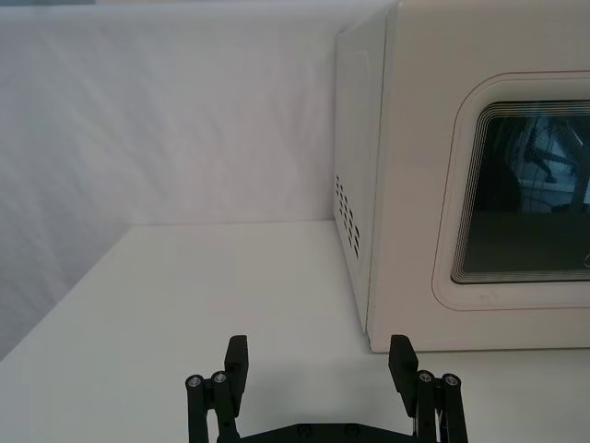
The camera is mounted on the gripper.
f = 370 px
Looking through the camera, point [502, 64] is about 196 mm away.
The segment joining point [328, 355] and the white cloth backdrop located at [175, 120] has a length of 359 mm.
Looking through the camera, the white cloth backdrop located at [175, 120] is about 484 mm away.
